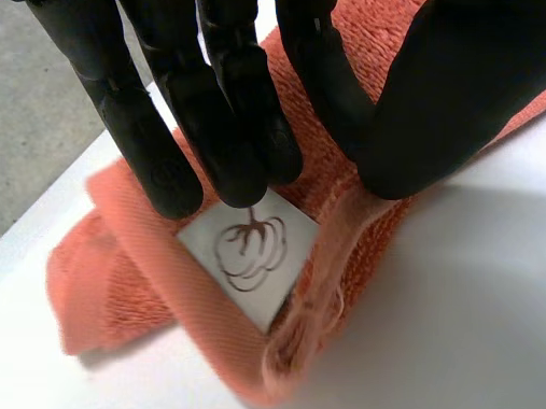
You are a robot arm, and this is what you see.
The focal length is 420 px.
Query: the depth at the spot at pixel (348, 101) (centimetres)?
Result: 14.0 cm
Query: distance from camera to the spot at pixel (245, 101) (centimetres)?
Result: 13.8 cm
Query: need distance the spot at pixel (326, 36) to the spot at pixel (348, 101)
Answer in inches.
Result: 1.0 in
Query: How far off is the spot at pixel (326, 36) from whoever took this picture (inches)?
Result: 5.7 in
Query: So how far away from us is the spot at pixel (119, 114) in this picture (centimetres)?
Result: 12.0 cm
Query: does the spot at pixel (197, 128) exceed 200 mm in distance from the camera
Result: Nope
